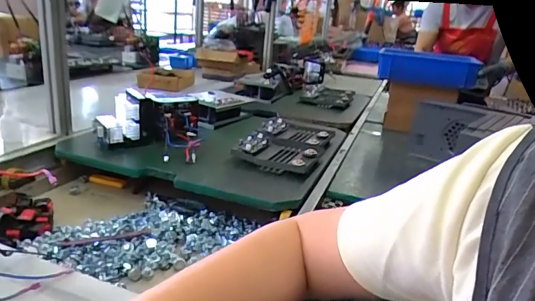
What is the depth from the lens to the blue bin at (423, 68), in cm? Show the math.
Opposite edges: (378, 62), (477, 75)
Actual size across the line of sight: about 32.7 cm
Apparent size = sqrt((477 - 378)^2 + (75 - 62)^2) = 100 px
Focal length: about 400 px
Depth = focal length * actual size / apparent size = 400 * 32.7 / 100 = 130.8 cm
